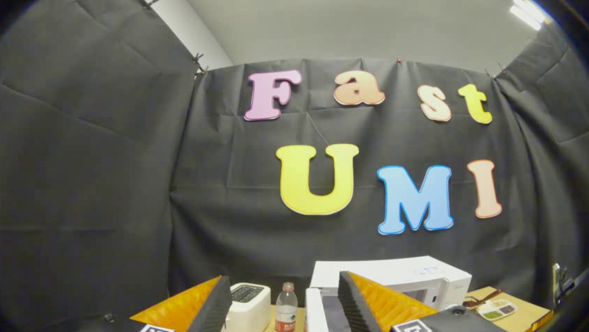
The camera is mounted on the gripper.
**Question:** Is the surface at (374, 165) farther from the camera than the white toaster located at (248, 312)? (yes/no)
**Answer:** Yes.

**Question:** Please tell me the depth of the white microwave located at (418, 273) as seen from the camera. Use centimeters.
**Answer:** 47.3 cm.

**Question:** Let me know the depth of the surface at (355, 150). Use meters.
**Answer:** Roughly 0.928 m from the viewpoint.

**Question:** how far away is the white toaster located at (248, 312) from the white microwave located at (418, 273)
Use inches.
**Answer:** Around 18.7 in, point to point.

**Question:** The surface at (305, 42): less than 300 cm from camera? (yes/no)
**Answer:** Yes.

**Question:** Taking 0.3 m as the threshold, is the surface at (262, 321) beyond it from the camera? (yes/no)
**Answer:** Yes.

